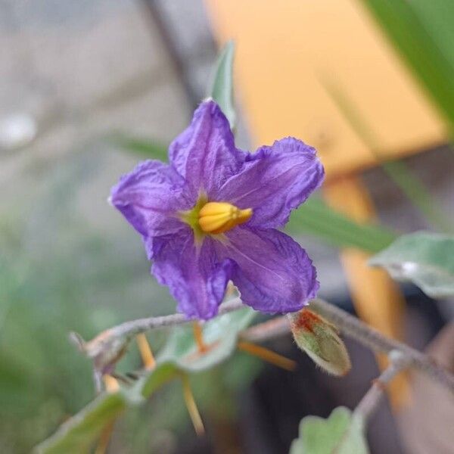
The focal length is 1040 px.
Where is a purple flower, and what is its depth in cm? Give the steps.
Position in the image: (223, 217)
Edges: (169, 149), (299, 308)
Apparent span = sqrt((299 - 169)^2 + (308 - 149)^2) = 205 px
Physical span: about 2.5 cm
Depth = focal length * physical span / apparent span = 1040 * 2.5 / 205 = 12.7 cm
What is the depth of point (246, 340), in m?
0.172
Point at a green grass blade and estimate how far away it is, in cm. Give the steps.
Position in the image: (389, 166)
Edges: (321, 79), (448, 231)
Apparent span = sqrt((448 - 321)^2 + (231 - 79)^2) = 198 px
Physical span: about 4.2 cm
Depth = focal length * physical span / apparent span = 1040 * 4.2 / 198 = 22.1 cm
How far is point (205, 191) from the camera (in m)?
0.132
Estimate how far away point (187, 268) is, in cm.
12.7
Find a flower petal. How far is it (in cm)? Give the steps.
Position in the image: (275, 181)
Edges: (238, 206), (315, 153)
Apparent span = sqrt((315 - 238)^2 + (206 - 153)^2) = 93 px
Physical span: about 1.2 cm
Depth = focal length * physical span / apparent span = 1040 * 1.2 / 93 = 13.4 cm
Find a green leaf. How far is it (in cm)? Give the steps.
Position in the image: (150, 380)
Edges: (38, 452), (253, 312)
Apparent span = sqrt((253 - 38)^2 + (452 - 312)^2) = 257 px
Physical span: about 3.8 cm
Depth = focal length * physical span / apparent span = 1040 * 3.8 / 257 = 15.4 cm
